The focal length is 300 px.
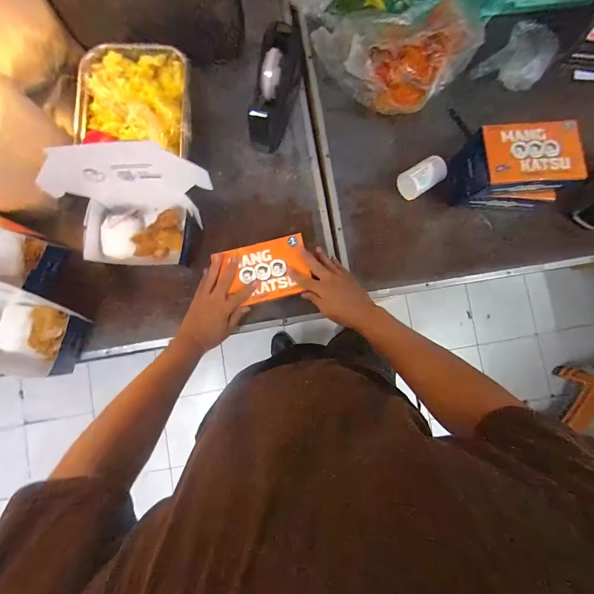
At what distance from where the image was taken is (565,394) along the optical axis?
1328 millimetres

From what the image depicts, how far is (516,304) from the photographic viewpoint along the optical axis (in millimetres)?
1399

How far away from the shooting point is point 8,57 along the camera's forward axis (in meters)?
0.565

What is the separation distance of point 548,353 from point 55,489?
1791 mm

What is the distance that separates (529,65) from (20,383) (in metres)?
2.058

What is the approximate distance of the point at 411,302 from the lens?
1582 mm

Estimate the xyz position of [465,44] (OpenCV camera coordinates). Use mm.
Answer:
(321, -483, 579)

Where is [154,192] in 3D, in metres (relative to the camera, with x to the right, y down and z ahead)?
(-0.273, -0.199, 0.578)

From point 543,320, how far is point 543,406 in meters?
0.384

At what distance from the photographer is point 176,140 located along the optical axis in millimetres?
585

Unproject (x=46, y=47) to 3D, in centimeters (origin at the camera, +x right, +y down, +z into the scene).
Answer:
(-48.4, -48.2, 58.5)

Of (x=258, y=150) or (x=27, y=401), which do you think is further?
(x=27, y=401)

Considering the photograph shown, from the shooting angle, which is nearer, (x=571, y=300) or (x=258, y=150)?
(x=258, y=150)

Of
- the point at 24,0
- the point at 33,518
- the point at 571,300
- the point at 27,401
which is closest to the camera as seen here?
the point at 33,518

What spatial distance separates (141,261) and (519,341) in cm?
159.9

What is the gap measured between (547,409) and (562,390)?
0.117 meters

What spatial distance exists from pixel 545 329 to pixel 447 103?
121.4 centimetres

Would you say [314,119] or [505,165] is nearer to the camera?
[505,165]

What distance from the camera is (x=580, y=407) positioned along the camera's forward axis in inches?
48.37

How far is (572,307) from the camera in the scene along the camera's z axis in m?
1.588

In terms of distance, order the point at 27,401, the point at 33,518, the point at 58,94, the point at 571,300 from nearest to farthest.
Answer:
1. the point at 33,518
2. the point at 58,94
3. the point at 27,401
4. the point at 571,300

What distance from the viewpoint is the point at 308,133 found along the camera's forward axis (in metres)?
0.647

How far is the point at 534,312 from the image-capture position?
1.397 m
